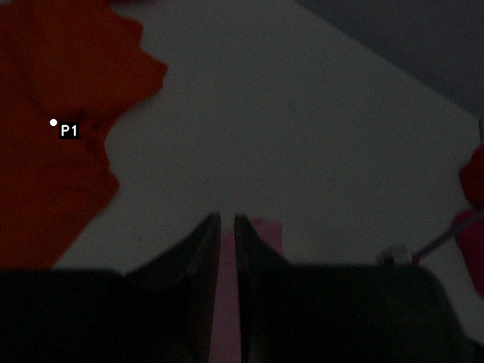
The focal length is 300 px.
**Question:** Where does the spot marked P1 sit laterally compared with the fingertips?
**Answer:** I'd say 20.7 centimeters left.

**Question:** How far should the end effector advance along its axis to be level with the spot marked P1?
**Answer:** About 18.4 centimeters, forward only.

